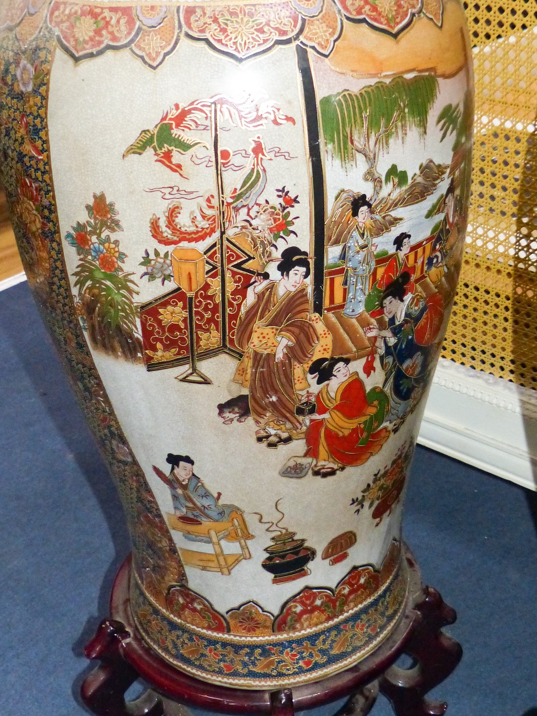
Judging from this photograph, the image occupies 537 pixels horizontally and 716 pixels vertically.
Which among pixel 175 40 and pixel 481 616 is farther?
pixel 481 616

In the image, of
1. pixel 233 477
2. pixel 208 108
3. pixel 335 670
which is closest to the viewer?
pixel 208 108

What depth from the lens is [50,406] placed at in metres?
2.18

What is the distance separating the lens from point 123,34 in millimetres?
903

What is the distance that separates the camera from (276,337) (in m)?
1.00

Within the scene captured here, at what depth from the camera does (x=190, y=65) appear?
89cm

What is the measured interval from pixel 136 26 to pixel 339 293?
1.03ft

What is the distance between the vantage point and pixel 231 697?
1286mm

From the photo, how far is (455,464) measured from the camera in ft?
6.31

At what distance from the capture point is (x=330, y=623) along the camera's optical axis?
129 cm

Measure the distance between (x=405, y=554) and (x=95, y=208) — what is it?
2.49 feet

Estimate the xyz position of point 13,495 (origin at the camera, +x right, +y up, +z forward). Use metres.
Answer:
(-0.48, -0.26, 1.93)

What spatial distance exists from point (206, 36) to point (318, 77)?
0.11m

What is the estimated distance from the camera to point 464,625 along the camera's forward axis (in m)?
1.56

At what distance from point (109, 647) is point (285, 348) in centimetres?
55

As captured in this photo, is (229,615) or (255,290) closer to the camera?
(255,290)

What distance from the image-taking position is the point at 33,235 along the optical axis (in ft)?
3.46

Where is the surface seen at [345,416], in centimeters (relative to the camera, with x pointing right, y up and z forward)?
(8, -6, 109)

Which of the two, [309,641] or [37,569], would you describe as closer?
[309,641]

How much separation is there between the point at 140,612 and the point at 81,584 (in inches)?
13.8

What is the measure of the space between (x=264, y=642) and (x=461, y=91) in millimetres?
709

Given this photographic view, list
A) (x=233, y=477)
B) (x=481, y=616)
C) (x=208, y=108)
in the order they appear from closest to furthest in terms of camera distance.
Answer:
(x=208, y=108), (x=233, y=477), (x=481, y=616)

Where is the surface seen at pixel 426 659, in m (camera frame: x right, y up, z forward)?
(0.21, -0.41, 1.38)
